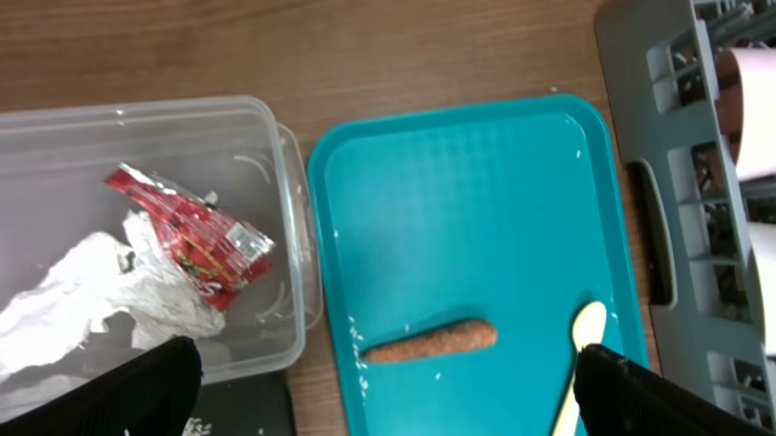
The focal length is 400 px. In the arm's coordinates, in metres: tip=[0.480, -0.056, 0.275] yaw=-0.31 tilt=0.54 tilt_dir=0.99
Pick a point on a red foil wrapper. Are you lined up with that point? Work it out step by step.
Red foil wrapper: pixel (199, 247)
Where the gripper would land: (342, 272)
Error right in the image ≈ -0.117 m
Error up in the image ≈ 0.022 m
Image right, in the arm's axes = (cos(yaw), sin(yaw)) = (cos(-0.31), sin(-0.31)) = (0.952, -0.305)
Image up, in the arm's axes = (-sin(yaw), cos(yaw)) = (0.305, 0.952)
Move = error right × image right + error up × image up = -0.117 × (0.952, -0.305) + 0.022 × (0.305, 0.952) = (-0.105, 0.057) m
Goal = tip + move = (0.480, -0.056) + (-0.105, 0.057) = (0.375, 0.001) m
Distance to move = √((-0.105)² + 0.057²) = 0.119 m
Lined up (within 0.02 m)? 0.119 ≥ 0.02, so no
